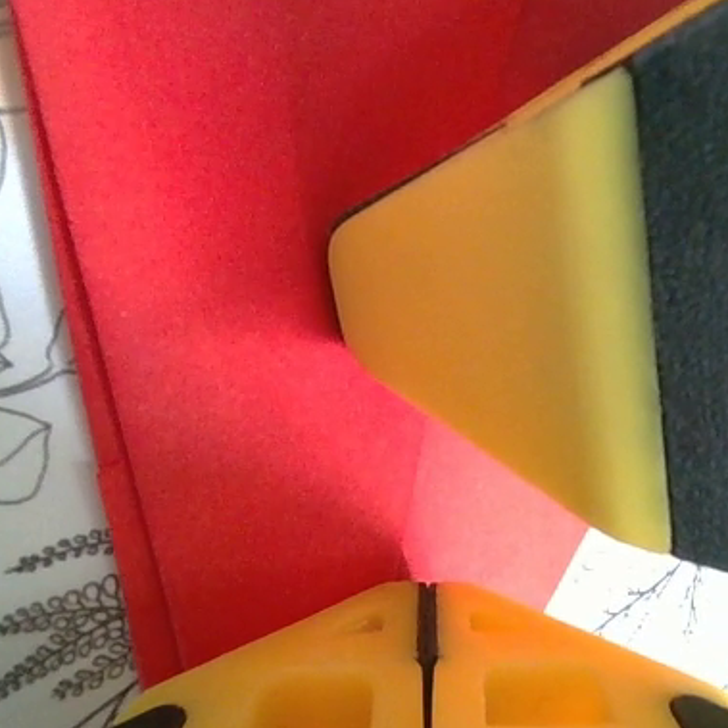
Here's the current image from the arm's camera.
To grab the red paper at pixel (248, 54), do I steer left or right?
left

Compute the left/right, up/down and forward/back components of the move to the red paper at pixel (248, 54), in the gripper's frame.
left 1.8 cm, up 6.6 cm and forward 0.8 cm

